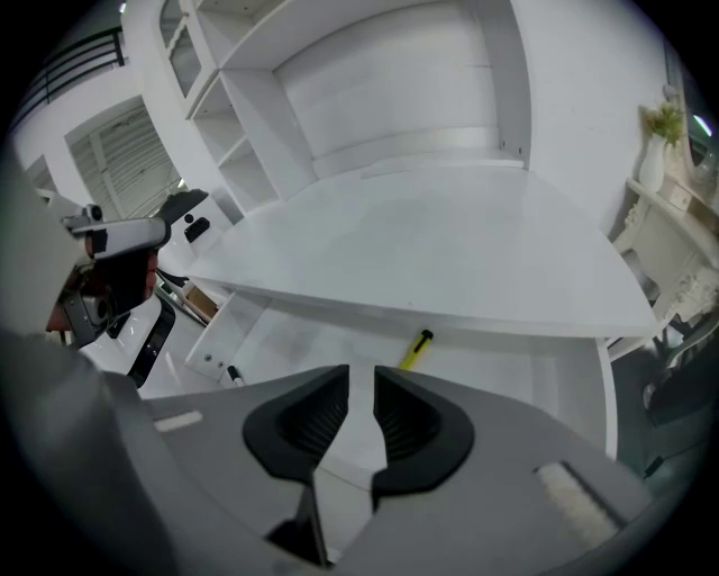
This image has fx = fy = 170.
Question: What's the camera depth reading for the yellow pen at <418, 349>?
A: 11.8 inches
B: 8.2 inches
C: 5.7 inches
Answer: B

Question: What's the camera depth reading for the spot at pixel <288, 154>?
A: 27.6 inches
B: 14.1 inches
C: 19.7 inches
Answer: C

Question: What's the camera depth reading for the spot at pixel <322, 275>?
A: 4.4 inches
B: 6.6 inches
Answer: B

Question: What's the camera depth reading for the spot at pixel <233, 308>?
A: 43.9 inches
B: 11.5 inches
C: 22.4 inches
D: 5.9 inches
Answer: B

